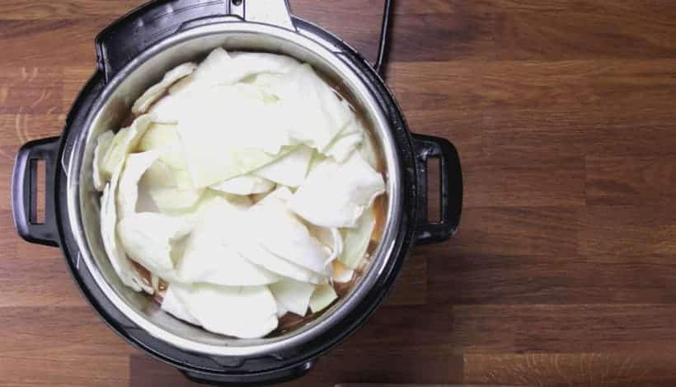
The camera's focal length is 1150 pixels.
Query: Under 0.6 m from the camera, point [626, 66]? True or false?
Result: False
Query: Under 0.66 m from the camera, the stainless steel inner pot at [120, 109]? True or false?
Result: False
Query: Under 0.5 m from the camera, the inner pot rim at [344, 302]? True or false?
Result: False
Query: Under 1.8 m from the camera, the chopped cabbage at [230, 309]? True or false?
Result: True
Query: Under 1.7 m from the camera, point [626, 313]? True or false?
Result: True
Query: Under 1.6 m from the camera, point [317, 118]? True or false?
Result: True
